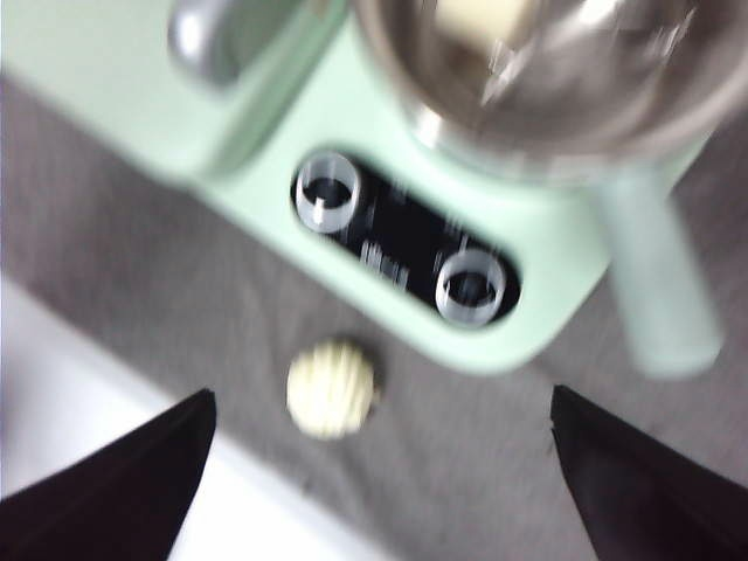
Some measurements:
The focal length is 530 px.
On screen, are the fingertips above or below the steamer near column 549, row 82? Below.
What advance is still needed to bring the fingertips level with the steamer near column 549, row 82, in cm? 12.9 centimeters.
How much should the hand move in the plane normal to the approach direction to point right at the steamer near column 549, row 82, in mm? 68 millimeters right / 69 millimeters up.
